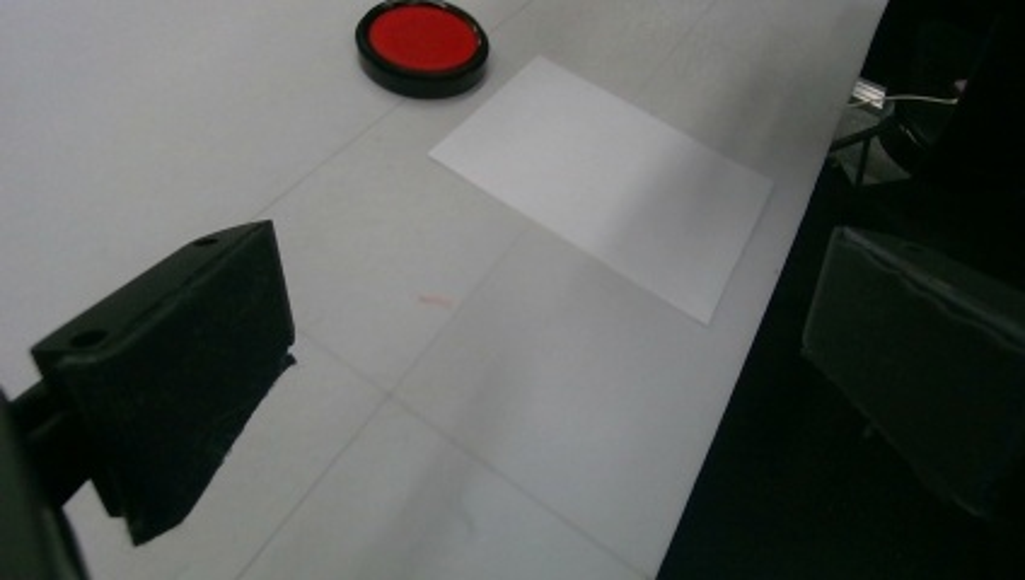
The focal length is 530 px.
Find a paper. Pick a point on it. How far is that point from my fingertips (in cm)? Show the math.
Where the fingertips would meet: at (535, 267), depth ≈ 10.8 cm
Paper: at (607, 175), depth ≈ 26.1 cm
Forward = object depth − fingertip depth = 26.1 − 10.8 = 15.3 cm
Right of the fingertips ≈ 4.3 cm
Down from the fingertips ≈ -5.3 cm
Straight-line distance = √(forward² + right² + down²) = √(15.3² + 4.3² + (-5.3)²) = 16.8 cm
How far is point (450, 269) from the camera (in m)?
0.219
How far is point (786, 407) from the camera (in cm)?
22.0
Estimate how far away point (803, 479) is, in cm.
21.0
